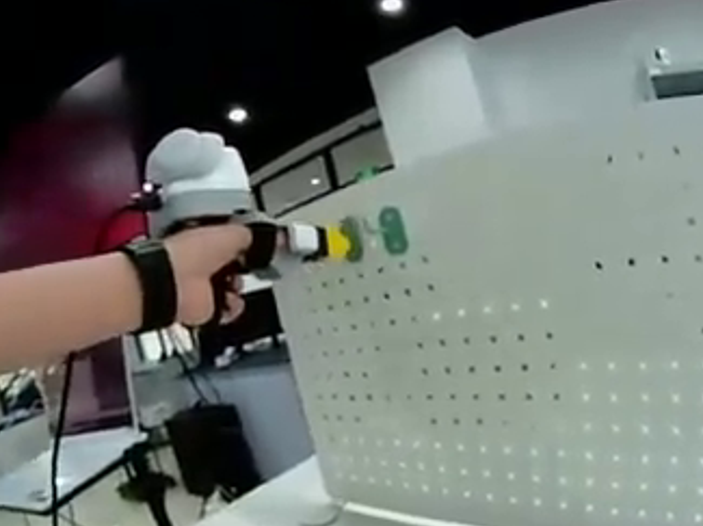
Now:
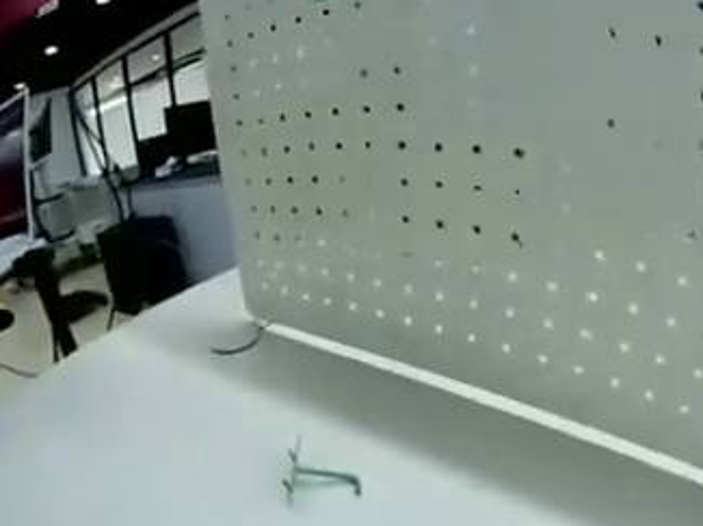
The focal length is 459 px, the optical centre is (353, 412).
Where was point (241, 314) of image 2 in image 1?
[321, 496]
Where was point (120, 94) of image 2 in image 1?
hidden
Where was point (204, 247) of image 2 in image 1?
[267, 435]
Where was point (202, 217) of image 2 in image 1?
[262, 407]
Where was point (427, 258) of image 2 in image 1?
[453, 445]
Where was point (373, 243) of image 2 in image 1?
[415, 439]
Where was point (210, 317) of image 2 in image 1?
[296, 499]
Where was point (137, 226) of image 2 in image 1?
[203, 414]
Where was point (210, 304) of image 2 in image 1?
[294, 489]
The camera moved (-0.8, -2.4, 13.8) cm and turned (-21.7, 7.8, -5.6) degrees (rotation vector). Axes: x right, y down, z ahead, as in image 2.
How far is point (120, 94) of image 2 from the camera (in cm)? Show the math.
In image 1: hidden, so can't triangulate
Depth ≈ 411.3 cm
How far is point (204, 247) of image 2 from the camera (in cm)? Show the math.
In image 1: (267, 435)
Lens distortion: too large to triangulate
Depth ≈ 224.7 cm
